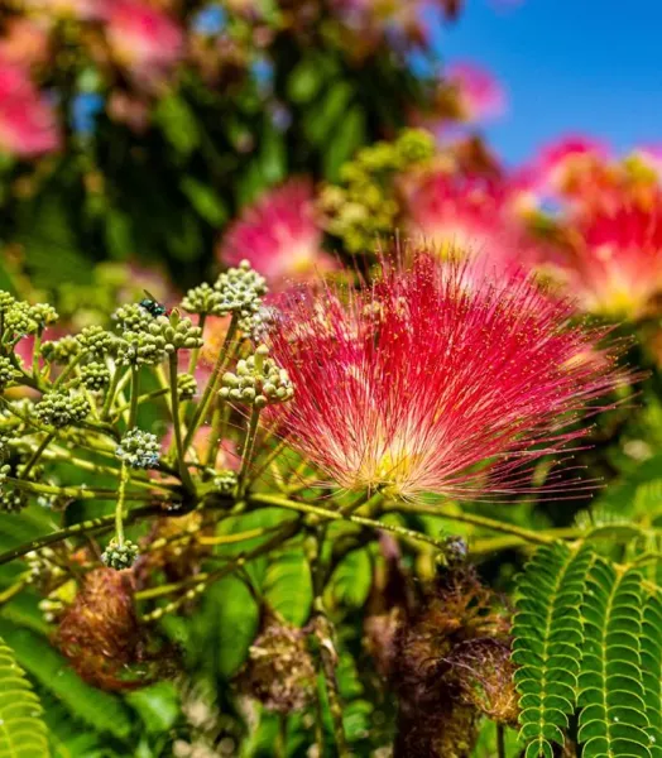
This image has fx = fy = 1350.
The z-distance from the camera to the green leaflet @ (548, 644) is 18.8 cm.
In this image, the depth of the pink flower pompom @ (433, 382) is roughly 18.5 cm.
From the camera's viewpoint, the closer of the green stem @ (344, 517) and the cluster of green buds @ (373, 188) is the green stem.
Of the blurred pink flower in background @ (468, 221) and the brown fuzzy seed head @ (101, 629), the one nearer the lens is the brown fuzzy seed head.
